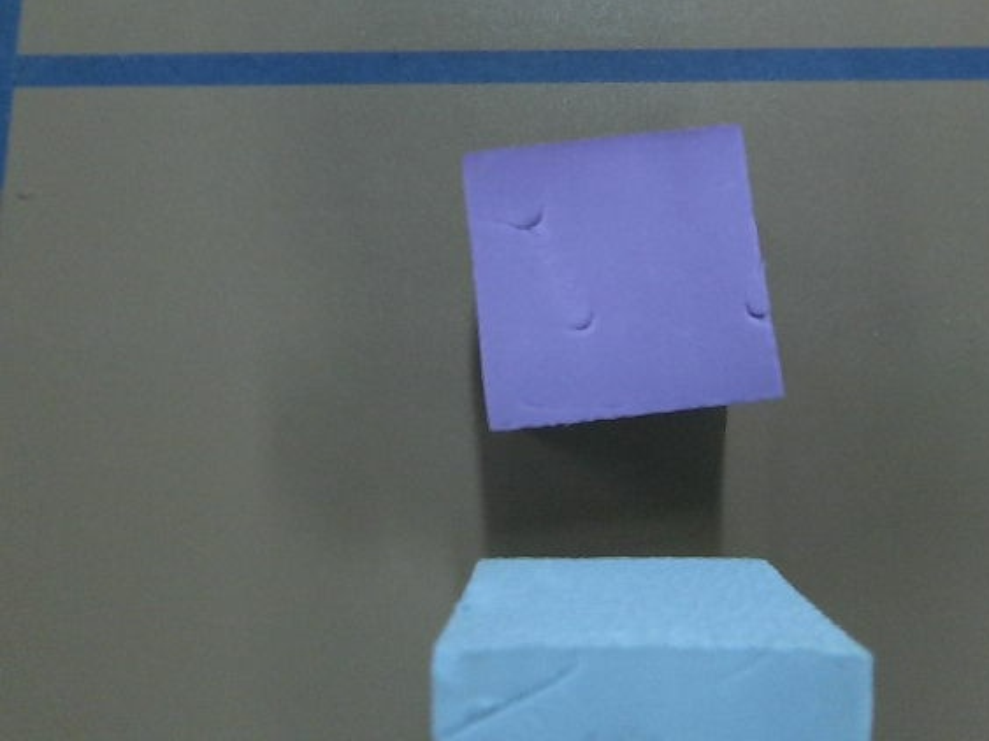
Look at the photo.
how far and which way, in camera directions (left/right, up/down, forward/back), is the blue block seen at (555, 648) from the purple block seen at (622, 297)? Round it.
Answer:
Left: 1 cm, down: 5 cm, back: 5 cm.
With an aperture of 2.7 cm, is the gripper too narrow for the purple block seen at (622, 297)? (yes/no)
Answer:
Yes.
